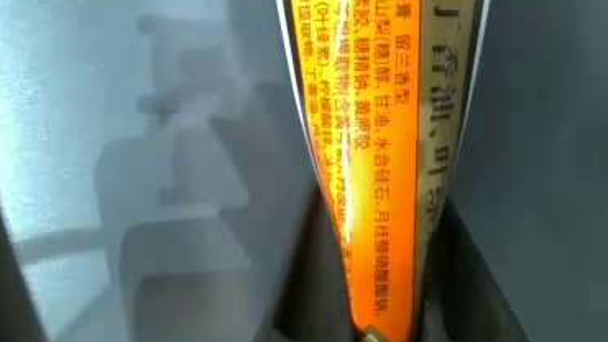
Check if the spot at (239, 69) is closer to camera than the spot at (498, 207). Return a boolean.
True
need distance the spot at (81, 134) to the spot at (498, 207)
14.6 cm.
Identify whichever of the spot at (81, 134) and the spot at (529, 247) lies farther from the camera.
The spot at (529, 247).
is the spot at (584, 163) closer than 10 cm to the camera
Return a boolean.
False
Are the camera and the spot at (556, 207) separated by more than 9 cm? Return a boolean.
True
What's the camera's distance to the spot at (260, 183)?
15.7 cm.
